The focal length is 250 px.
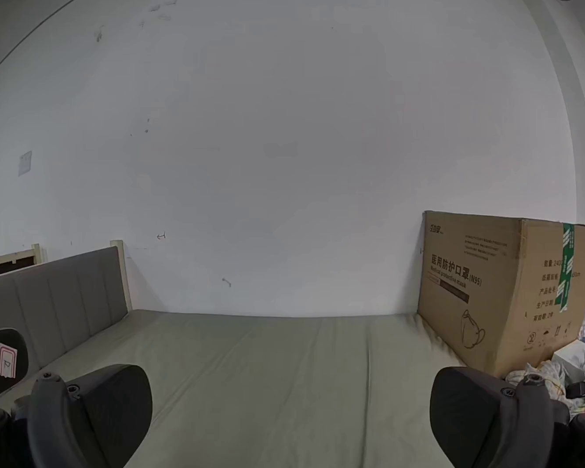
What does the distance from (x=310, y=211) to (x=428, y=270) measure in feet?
1.96

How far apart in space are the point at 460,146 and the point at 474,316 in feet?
2.67

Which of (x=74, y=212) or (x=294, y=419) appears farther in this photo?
(x=74, y=212)

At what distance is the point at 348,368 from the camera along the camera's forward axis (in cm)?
68.9

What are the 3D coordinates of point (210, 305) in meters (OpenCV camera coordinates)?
(-0.400, 0.344, 1.141)

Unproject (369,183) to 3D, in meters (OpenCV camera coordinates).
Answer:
(0.337, -0.224, 1.047)

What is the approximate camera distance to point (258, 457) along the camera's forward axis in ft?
1.20

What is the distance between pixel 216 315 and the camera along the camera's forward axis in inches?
44.26

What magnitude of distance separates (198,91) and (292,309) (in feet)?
3.76

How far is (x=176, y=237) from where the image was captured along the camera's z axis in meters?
1.12

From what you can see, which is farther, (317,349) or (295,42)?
(295,42)

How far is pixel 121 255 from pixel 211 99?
0.91 m

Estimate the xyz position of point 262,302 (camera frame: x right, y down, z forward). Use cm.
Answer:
(-14.2, 31.6, 112.5)

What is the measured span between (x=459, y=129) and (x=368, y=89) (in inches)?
19.31

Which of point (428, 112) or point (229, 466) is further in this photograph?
point (428, 112)

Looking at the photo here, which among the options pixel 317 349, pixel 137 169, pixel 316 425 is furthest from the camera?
pixel 137 169

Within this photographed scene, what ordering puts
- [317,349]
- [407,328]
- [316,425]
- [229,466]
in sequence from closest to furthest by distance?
[229,466] < [316,425] < [317,349] < [407,328]

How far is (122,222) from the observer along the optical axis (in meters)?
1.12

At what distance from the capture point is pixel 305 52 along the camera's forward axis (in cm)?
99.6

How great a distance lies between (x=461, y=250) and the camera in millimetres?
757

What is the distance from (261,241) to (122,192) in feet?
2.62

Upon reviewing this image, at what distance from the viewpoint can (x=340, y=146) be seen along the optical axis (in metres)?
1.04

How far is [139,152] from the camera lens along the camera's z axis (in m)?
1.08
